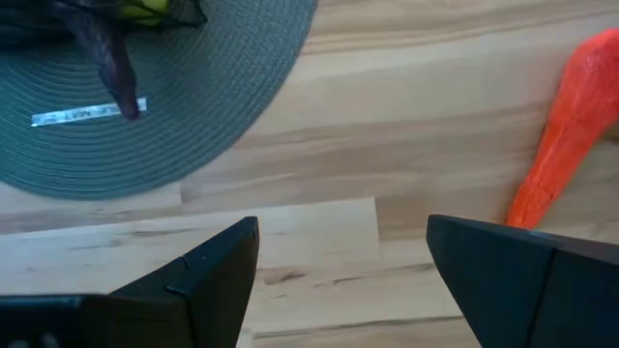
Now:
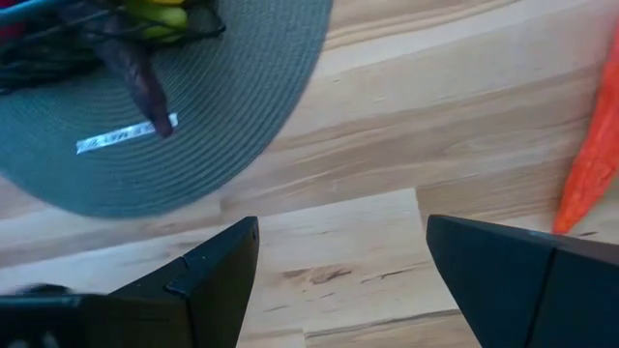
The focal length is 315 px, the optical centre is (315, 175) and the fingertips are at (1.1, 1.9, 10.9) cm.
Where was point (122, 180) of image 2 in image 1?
[78, 160]
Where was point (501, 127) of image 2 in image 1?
[458, 148]
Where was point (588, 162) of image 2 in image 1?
[531, 188]
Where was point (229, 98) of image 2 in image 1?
[203, 89]
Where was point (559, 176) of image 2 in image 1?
[505, 200]
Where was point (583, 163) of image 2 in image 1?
[527, 189]
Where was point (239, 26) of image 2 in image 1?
[220, 20]
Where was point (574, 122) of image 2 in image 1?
[522, 152]
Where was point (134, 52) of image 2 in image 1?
[107, 29]
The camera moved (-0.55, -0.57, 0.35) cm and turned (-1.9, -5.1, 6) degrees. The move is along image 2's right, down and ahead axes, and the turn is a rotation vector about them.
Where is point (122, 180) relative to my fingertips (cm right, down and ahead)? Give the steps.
In image 1: (78, 160)
Lens distortion: small
Without the rotation = (78, 160) rotated by (1.9, 5.1, -6) degrees = (118, 173)
Shift in y = 173 - 180 = -7 px, too small to triangulate
Depth by eye ≈ 25.6 cm
Right of the camera ≈ -15.9 cm
Down from the camera ≈ 0.4 cm
Offset = (right, down, depth) - fingertips = (-15.9, 0.4, 25.6) - (1.1, 1.9, 10.9) = (-17.0, -1.5, 14.7) cm
Would the fingertips close on that exact spot? no
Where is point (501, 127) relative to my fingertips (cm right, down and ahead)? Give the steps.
In image 1: (458, 148)
Lens distortion: small, but the parallax is too slight for a reliable depth
Depth by eye ≈ 20.8 cm
Right of the camera = (x - centre x) * depth / focal length = (501 - 315) * 20.8 / 315 = 12.3 cm
Down from the camera = (y - centre y) * depth / focal length = (127 - 175) * 20.8 / 315 = -3.2 cm
Offset = (right, down, depth) - fingertips = (12.3, -3.2, 20.8) - (1.1, 1.9, 10.9) = (11.2, -5.1, 9.9) cm
Would the fingertips close on that exact spot? no
